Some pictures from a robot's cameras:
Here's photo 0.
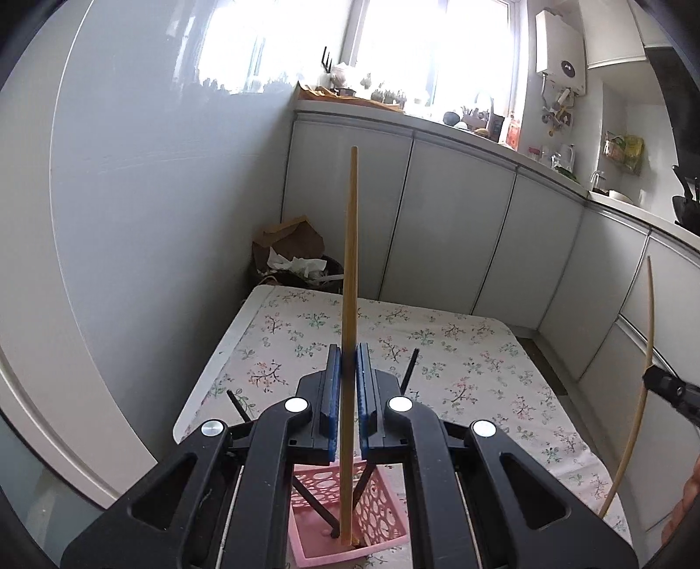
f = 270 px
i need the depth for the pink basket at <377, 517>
About 153 mm.
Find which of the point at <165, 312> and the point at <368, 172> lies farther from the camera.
That's the point at <368, 172>.
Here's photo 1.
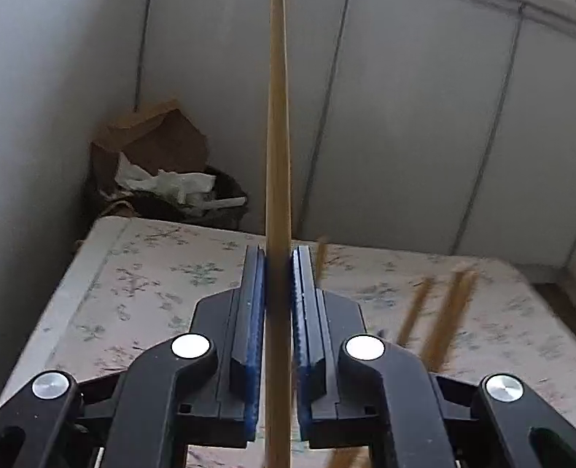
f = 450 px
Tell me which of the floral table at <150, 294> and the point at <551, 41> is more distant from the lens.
My answer is the point at <551, 41>.
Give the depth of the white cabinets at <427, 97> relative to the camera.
About 900 mm.
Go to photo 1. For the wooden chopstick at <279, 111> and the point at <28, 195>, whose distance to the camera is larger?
Farther: the point at <28, 195>
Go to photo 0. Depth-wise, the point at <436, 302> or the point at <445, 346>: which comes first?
the point at <445, 346>
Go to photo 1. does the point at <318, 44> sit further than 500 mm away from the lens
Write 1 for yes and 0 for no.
1
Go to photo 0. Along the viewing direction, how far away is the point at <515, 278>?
Around 953 mm.
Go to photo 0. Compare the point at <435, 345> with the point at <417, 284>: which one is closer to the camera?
The closer one is the point at <435, 345>.
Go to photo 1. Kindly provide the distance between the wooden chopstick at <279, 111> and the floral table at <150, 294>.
338 mm
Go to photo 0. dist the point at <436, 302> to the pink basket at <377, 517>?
Estimated: 931 mm.
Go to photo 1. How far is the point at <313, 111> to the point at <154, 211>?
The distance is about 426 mm.
